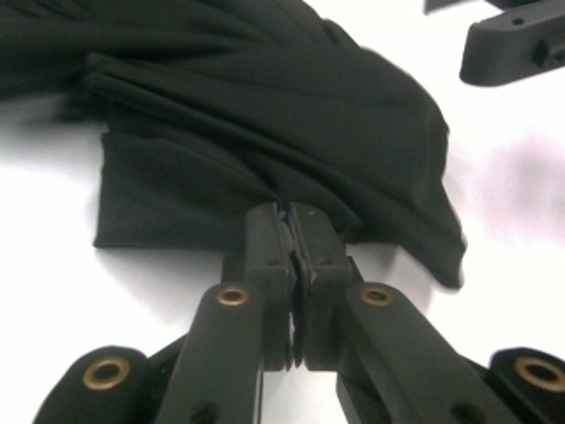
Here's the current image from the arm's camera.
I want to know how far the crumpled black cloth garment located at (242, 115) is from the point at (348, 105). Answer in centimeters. Around 5.1cm.
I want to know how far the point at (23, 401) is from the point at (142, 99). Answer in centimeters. Around 10.7cm.
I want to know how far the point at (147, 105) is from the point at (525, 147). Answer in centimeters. Around 25.3cm.
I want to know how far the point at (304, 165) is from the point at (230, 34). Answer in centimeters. Around 6.9cm.
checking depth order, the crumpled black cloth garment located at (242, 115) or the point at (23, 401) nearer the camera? The point at (23, 401) is nearer.
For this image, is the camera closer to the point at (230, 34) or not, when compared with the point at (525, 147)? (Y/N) Y
